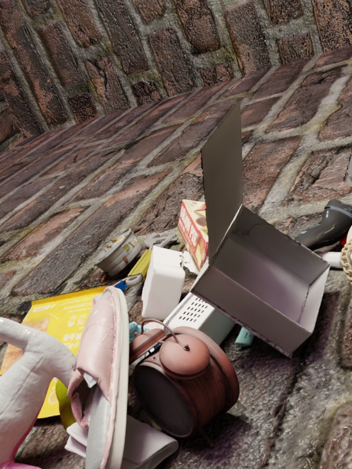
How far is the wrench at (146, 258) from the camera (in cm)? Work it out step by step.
Edge pixels: (164, 235), (128, 276)
Real size across the view ≈ 10.9 cm
Size in the image = √((164 − 128)² + (276 − 235)²) = 55 px
Focal length ≈ 600 px
Distance = focal length × real size ÷ size in the image = 600 × 10.9 ÷ 55 = 118.9 cm
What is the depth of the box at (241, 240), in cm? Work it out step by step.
Edge pixels: (201, 146), (305, 340)
Real size across the view ≈ 28.7 cm
Size in the image = √((305 − 201)² + (340 − 146)²) = 220 px
Distance = focal length × real size ÷ size in the image = 600 × 28.7 ÷ 220 = 78.3 cm
